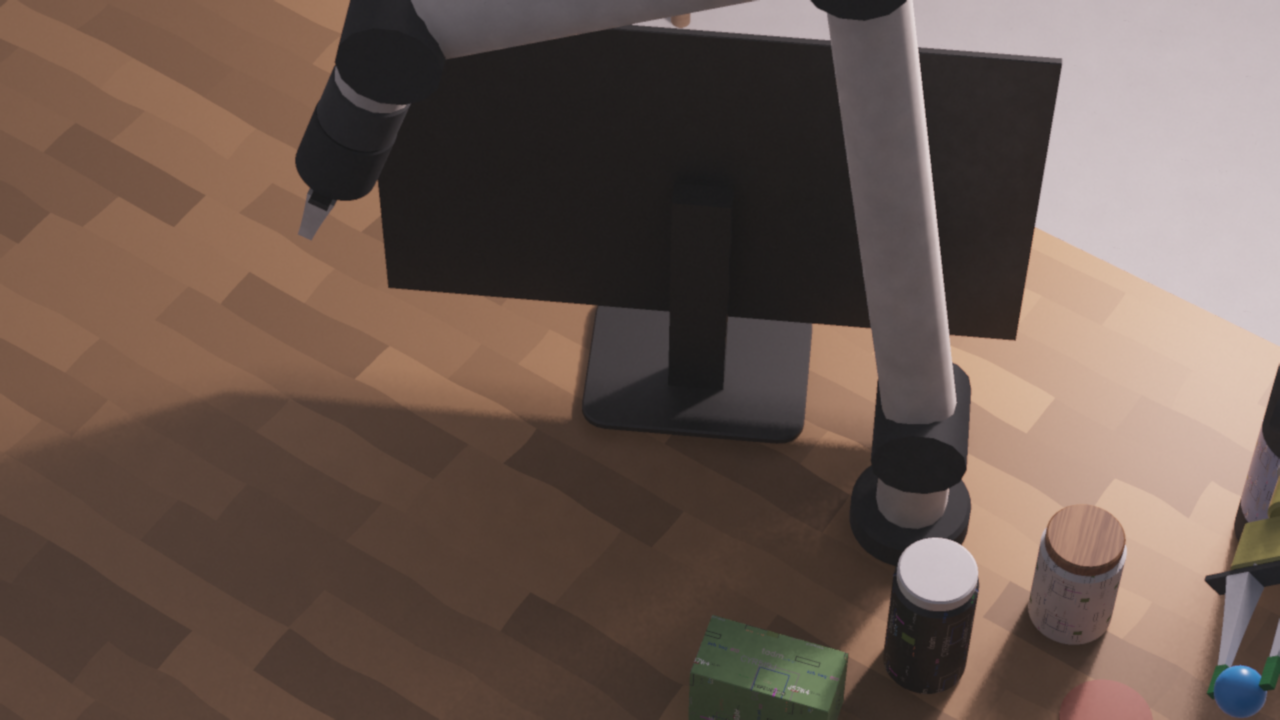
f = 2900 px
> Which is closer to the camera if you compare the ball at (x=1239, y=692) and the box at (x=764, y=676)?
The ball
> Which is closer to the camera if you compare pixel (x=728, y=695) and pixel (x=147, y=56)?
Pixel (x=728, y=695)
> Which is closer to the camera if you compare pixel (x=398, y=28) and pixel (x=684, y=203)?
Pixel (x=398, y=28)
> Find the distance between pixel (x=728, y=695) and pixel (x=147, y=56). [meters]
Approximately 1.06m
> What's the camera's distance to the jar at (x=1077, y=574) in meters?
Approximately 2.60m
